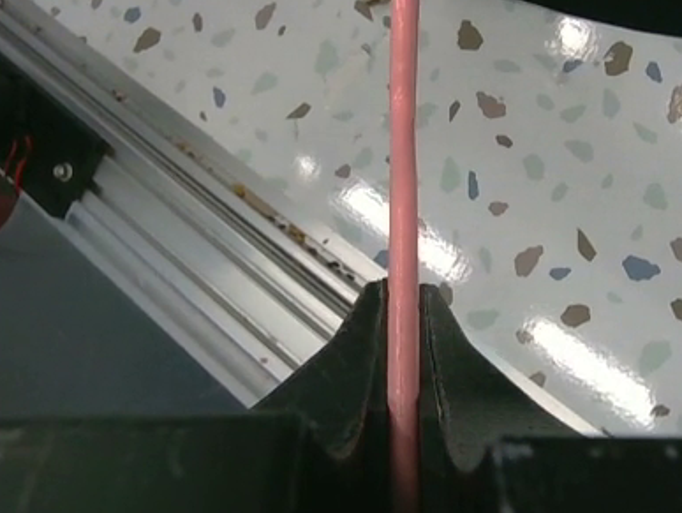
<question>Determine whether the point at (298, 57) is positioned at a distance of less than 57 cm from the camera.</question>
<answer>Yes</answer>
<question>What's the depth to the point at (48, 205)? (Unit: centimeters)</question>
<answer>Close to 53.8 cm.</answer>
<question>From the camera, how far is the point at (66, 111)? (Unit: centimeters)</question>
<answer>Around 53.1 cm.</answer>
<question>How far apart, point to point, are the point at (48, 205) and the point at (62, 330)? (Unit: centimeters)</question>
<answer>~9.4 cm</answer>
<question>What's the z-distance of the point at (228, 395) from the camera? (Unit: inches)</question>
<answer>I'd estimate 18.5 in.</answer>
